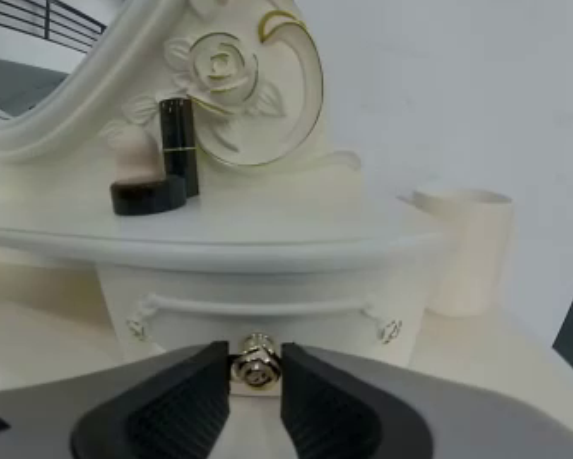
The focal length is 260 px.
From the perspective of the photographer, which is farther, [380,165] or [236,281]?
[380,165]

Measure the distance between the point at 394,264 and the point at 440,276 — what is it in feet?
0.327

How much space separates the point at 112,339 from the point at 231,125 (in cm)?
19.9

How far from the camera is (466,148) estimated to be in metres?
0.260

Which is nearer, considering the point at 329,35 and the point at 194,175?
the point at 194,175

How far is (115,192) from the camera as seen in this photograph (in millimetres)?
140

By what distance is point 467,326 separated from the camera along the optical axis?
176mm

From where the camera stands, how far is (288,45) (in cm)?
19.0

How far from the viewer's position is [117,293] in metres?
0.117

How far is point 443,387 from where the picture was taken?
71mm

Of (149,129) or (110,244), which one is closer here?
(110,244)

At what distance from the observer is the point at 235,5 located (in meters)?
0.177

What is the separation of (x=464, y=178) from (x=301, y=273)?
0.273 m

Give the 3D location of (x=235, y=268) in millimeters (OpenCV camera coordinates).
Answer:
(-20, 15, 99)

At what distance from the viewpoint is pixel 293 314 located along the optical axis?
4.61 inches

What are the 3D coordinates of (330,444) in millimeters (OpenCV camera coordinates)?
(17, 71, 73)

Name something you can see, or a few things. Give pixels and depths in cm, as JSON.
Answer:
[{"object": "pale cup", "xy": [464, 245], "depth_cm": 16.7}, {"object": "drawer", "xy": [216, 300], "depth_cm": 11.5}]

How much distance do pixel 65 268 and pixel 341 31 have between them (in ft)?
1.358
